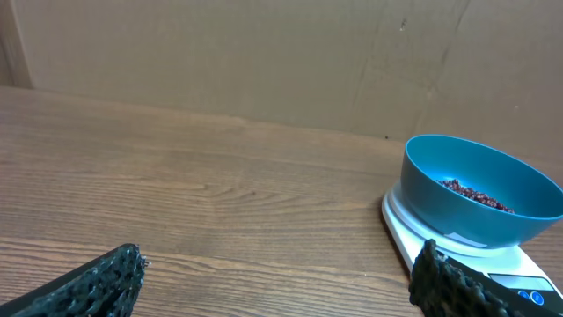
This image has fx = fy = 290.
The scale at pixel [505, 264] — depth? I need it in millimeters. Digits only.
312
The blue bowl at pixel [442, 158] — depth? I need it in millimeters. Digits only.
405
What is the lateral distance, with direction, from the gripper tips to the blue bowl at pixel [442, 158]? I need it in millimeters. Digits only. Positive means right.
229
